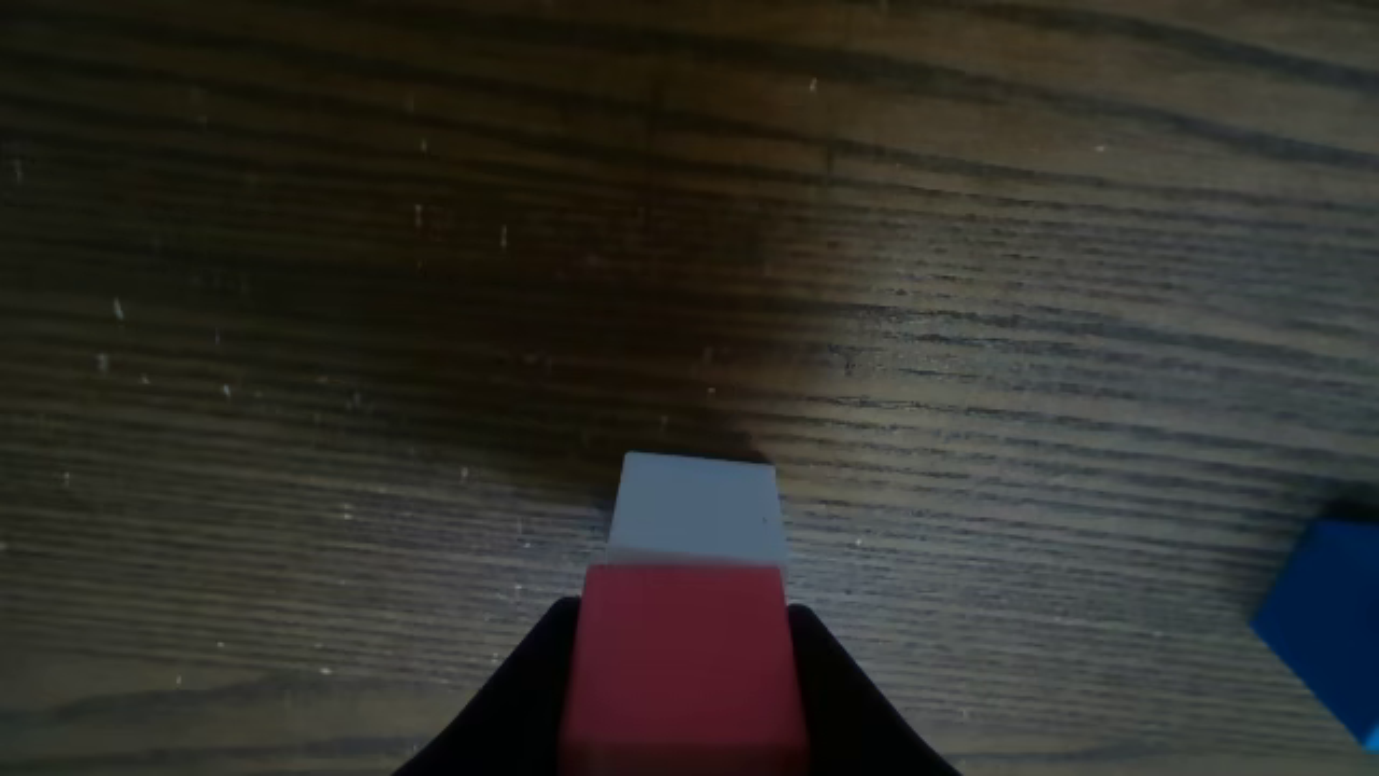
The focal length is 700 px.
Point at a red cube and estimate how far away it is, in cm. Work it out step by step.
Location: (681, 697)
Endpoints: (572, 670), (794, 670)
Size in the image = 794 − 572 = 222 px
Real size ≈ 2.5 cm
Depth = focal length × real size ÷ size in the image = 700 × 2.5 ÷ 222 = 7.9 cm
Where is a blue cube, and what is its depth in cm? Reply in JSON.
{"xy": [1315, 624], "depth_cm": 11.9}
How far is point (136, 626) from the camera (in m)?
0.142
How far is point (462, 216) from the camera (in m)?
0.105
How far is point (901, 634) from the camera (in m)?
0.137
